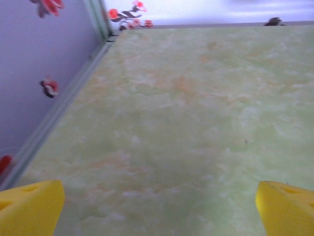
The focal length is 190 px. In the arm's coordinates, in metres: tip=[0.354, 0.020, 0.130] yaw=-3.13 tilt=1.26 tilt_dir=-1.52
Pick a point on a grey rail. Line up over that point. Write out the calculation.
Grey rail: pixel (64, 105)
Going straight down, the gripper lands at: (174, 232)
Offset right in the picture: about -0.185 m
Offset up in the picture: about 0.199 m
Picture right, in the arm's axes = (cos(yaw), sin(yaw)) = (cos(-3.13), sin(-3.13)) = (-1.000, -0.012)
Picture up, in the arm's axes = (-sin(yaw), cos(yaw)) = (0.012, -1.000)
Move = offset right * picture right + offset up * picture up = -0.185 * (-1.000, -0.012) + 0.199 * (0.012, -1.000) = (0.187, -0.197) m
Goal = tip + move = (0.354, 0.020) + (0.187, -0.197) = (0.541, -0.177) m
Length of the move = sqrt(0.187^2 + (-0.197)^2) = 0.272 m
Lined up already (within 0.02 m)? 0.272 >= 0.02, so no
